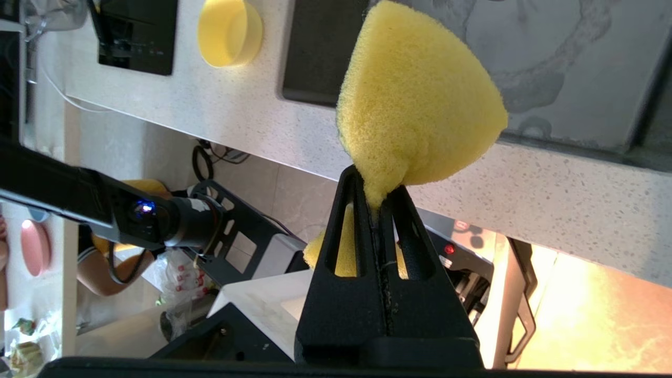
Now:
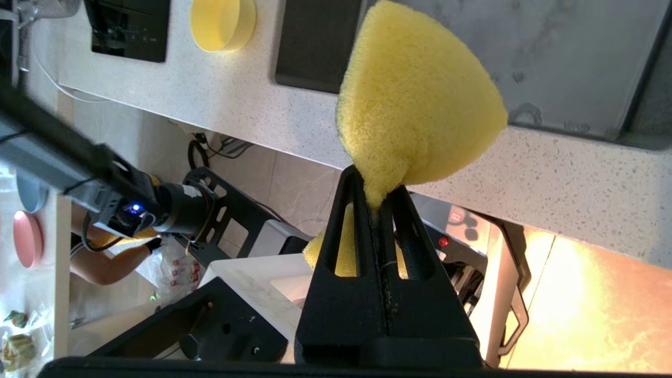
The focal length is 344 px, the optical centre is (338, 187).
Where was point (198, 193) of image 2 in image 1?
[206, 207]
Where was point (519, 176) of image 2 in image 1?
[529, 196]
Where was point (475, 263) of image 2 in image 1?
[481, 270]
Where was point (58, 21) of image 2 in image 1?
[65, 33]
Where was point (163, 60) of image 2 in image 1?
[169, 73]
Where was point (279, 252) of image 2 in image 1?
[287, 267]
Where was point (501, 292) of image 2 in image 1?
[507, 299]
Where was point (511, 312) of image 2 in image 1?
[518, 319]
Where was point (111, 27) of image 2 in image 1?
[117, 39]
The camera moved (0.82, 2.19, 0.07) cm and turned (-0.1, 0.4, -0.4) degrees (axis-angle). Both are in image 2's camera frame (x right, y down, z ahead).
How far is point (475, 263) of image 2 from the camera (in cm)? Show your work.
In image 1: (481, 270)
Lens distortion: small
Without the rotation = (481, 270) rotated by (0.1, -0.4, 0.4) degrees = (478, 270)
Shift in y = 270 - 263 = 7 px, too small to triangulate
Estimated depth ≈ 98.2 cm
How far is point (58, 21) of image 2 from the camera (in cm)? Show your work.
In image 1: (65, 33)
Lens distortion: small
Without the rotation = (65, 33) rotated by (0.1, -0.4, 0.4) degrees = (62, 29)
Shift in y = 29 - 21 = 8 px, too small to triangulate
Estimated depth ≈ 93.3 cm
